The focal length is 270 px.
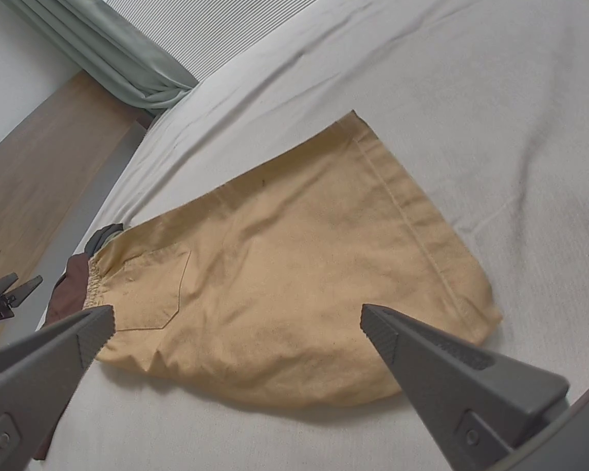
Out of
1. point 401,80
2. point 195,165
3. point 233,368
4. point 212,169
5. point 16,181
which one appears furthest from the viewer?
point 16,181

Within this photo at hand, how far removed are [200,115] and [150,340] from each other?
0.649m

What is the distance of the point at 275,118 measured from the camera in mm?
411

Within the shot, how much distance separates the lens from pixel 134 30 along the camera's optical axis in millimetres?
807

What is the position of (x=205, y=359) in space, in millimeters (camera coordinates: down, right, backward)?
(108, -70, -213)

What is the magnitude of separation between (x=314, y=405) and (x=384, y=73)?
360 mm

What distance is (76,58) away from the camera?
30.62 inches

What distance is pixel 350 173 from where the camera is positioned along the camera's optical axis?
0.255m

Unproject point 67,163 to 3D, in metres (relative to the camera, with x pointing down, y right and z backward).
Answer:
(-0.251, -0.900, -0.791)

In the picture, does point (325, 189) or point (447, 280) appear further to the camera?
point (325, 189)

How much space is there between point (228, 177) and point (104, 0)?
122.5 centimetres

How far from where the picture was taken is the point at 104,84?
35.31 inches

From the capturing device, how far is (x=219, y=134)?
1.690ft

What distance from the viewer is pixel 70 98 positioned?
0.801 meters

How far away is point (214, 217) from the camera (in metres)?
0.337

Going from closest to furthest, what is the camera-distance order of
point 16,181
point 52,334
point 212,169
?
point 52,334
point 212,169
point 16,181

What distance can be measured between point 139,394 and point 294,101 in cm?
47.3

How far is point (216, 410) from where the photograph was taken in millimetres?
216

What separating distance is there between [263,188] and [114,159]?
1045 millimetres

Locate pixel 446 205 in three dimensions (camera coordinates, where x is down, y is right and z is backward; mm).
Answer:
(-18, 114, -191)

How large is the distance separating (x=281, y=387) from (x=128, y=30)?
1.361m

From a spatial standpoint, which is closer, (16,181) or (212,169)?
(212,169)

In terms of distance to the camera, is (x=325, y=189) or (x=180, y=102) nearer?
(x=325, y=189)
